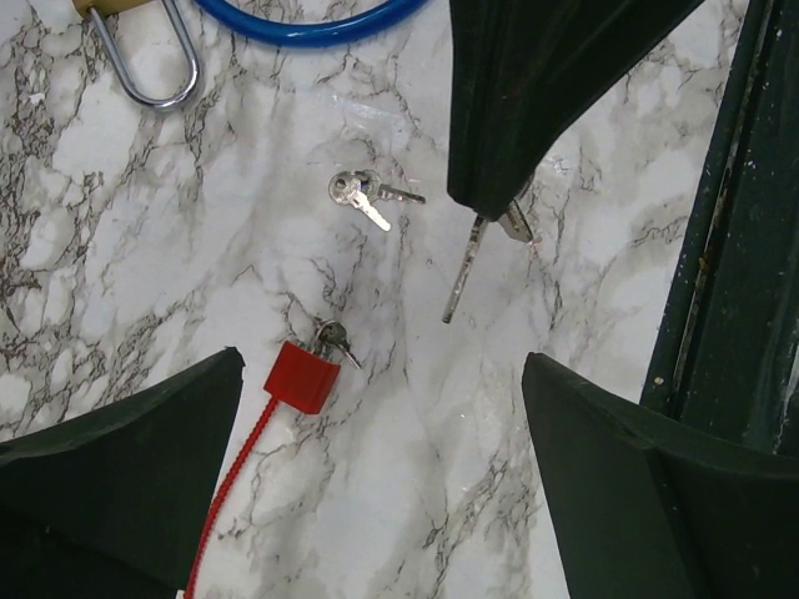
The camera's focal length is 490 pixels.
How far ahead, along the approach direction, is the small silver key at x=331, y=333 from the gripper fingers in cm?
9.1 cm

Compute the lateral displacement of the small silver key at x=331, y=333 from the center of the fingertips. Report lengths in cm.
Left: 3.6 cm

